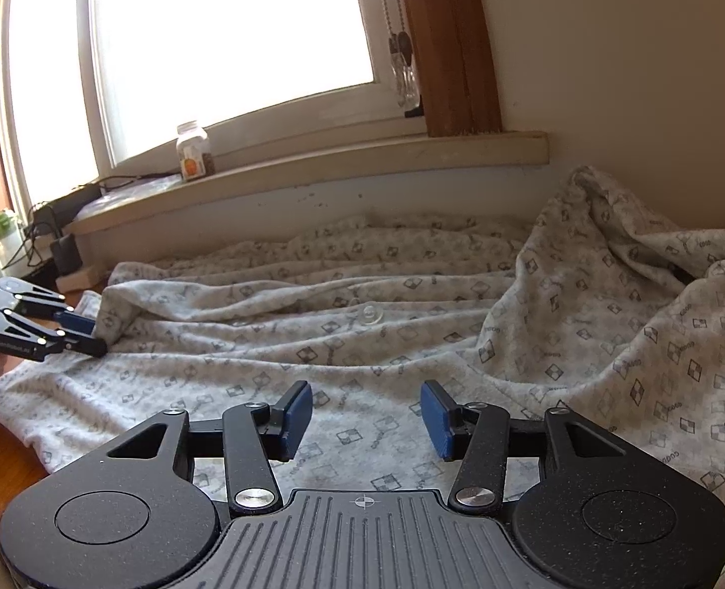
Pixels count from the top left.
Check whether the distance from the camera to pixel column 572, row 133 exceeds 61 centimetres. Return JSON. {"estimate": false}
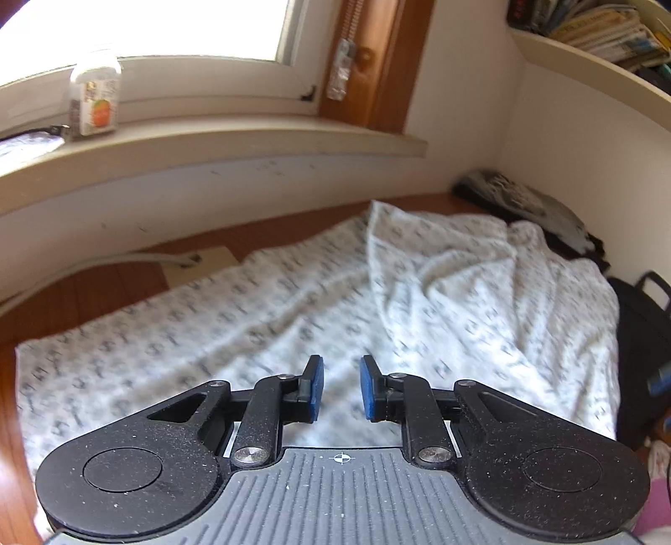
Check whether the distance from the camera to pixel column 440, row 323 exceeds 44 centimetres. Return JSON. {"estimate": false}
